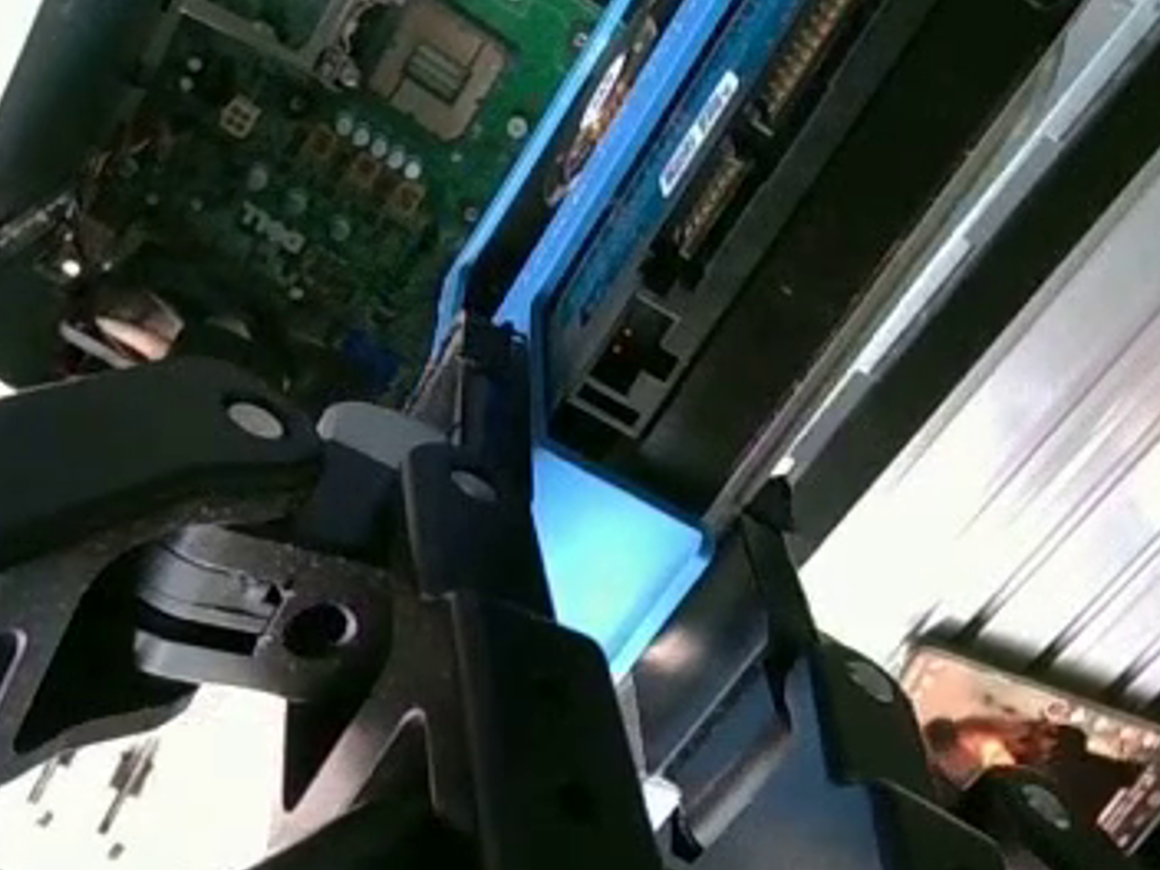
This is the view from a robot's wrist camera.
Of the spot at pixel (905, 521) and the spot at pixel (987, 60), the spot at pixel (987, 60) is higher.
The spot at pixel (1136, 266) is 0.0 cm above the table.
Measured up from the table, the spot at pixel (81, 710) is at 43.3 cm.
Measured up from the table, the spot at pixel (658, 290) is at 37.2 cm.
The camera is 51.6 cm above the table.
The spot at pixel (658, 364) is 37.3 cm above the table.
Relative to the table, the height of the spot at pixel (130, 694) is 43.0 cm.
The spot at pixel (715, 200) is 37.0 cm above the table.
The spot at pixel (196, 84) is 2.1 cm above the table.
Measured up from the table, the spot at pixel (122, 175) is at 2.4 cm.
